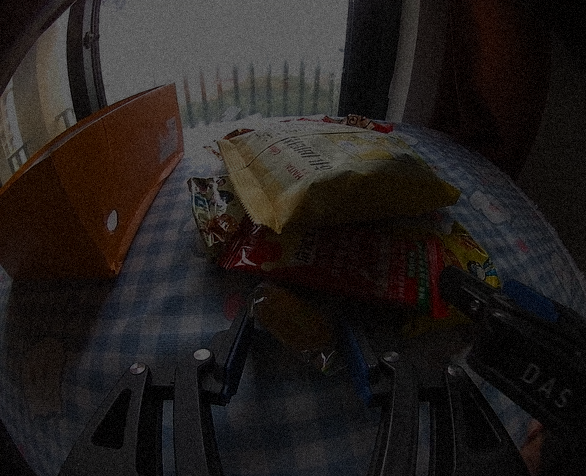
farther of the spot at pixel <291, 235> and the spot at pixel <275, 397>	spot at pixel <291, 235>
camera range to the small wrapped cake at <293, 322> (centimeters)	11
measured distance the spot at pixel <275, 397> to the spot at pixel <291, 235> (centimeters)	9
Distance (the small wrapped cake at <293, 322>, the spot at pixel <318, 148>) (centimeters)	10
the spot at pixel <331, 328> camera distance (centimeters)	11
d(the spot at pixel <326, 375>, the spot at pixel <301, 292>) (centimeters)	5
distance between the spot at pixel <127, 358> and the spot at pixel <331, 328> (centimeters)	13
